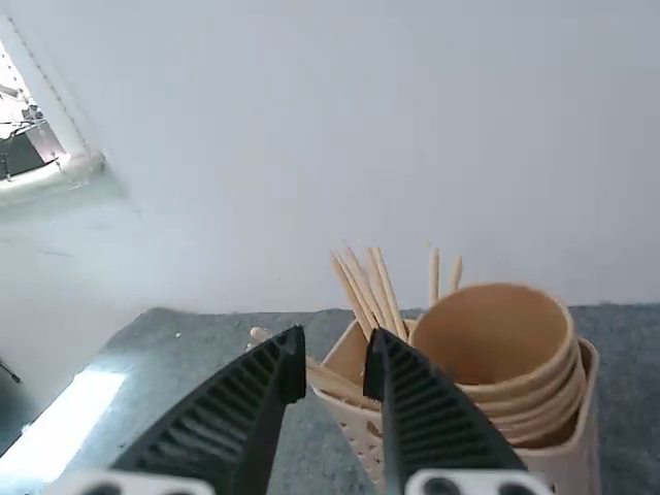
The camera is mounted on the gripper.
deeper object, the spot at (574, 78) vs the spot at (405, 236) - The spot at (405, 236).
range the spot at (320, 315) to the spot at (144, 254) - 11.5 inches.
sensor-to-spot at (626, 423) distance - 13.2 inches.
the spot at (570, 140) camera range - 15.5 inches.
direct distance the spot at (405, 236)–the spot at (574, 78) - 8.6 inches.
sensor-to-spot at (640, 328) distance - 15.4 inches.
